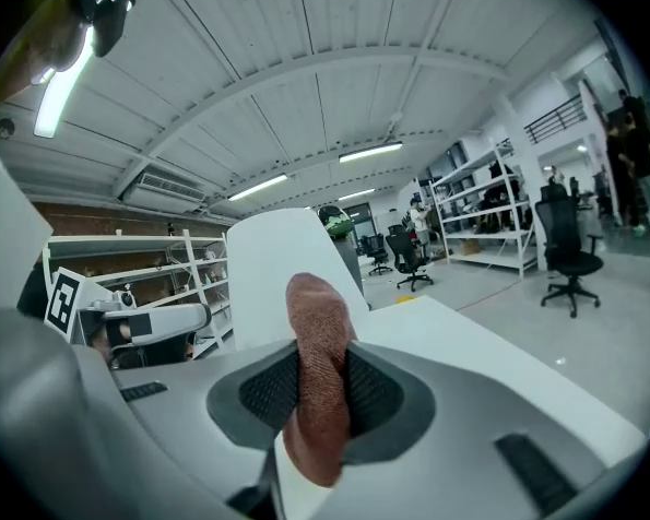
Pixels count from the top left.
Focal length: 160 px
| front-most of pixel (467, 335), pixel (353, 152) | pixel (467, 335) |
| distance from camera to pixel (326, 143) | 2.59 m |
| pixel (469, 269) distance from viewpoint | 2.50 m |
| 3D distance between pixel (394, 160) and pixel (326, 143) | 2.14 m |
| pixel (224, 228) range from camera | 4.20 m |
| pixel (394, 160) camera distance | 3.68 m |
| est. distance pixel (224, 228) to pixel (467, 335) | 5.14 m |
